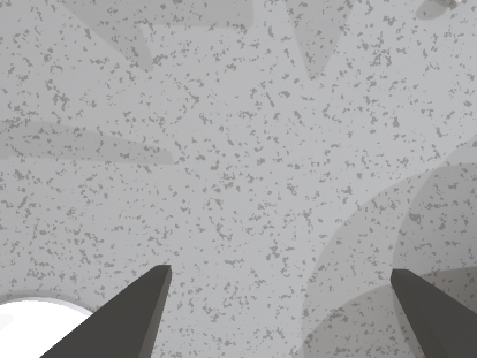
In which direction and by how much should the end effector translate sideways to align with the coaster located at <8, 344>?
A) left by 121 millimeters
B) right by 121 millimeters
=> A
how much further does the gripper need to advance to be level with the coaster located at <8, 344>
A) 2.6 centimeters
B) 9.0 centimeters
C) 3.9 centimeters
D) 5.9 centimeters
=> C
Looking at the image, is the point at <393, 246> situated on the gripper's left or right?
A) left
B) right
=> B
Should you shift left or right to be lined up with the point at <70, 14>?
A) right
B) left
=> B
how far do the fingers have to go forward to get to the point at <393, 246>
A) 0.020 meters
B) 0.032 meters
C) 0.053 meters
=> C
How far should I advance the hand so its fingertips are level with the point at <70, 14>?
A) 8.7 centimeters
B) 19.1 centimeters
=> A
